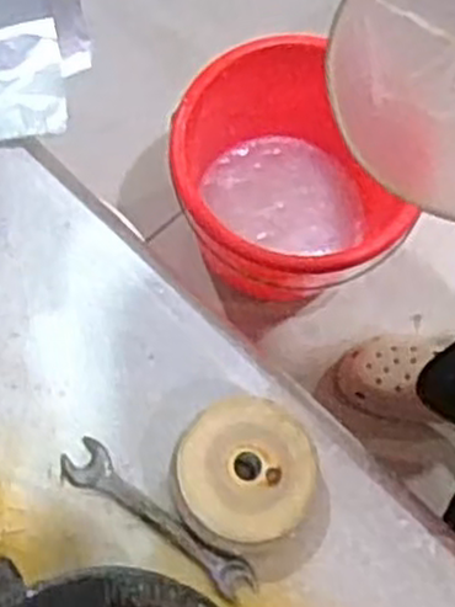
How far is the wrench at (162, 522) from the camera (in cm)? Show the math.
Edge pixels: (63, 454), (246, 589)
True size across the view ~ 16.5 cm
Apparent size = sqrt((246 - 63)**2 + (589 - 454)**2) = 227 px
Focal length ~ 920 px
Distance from the camera = focal length * true size / apparent size = 920 * 16.5 / 227 = 66.9 cm
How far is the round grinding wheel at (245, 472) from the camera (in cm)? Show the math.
Edge pixels: (245, 395), (245, 547)
True size across the view ~ 11.1 cm
Apparent size = 547 - 395 = 152 px
Distance from the camera = focal length * true size / apparent size = 920 * 11.1 / 152 = 67.2 cm
